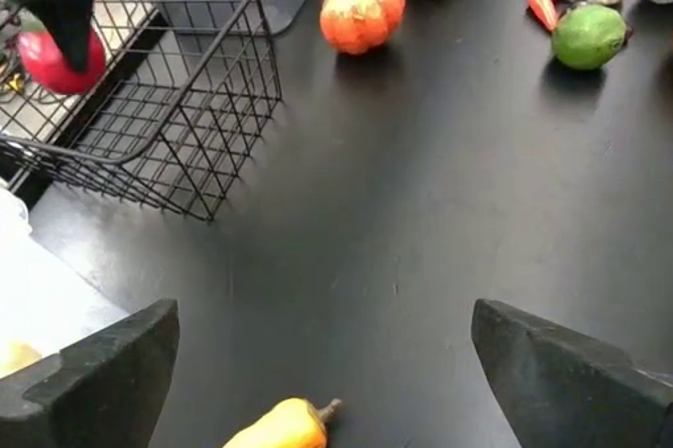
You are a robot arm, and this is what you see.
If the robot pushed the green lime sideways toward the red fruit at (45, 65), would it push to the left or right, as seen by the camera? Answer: Left.
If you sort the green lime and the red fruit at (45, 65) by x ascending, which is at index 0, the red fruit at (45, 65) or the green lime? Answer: The red fruit.
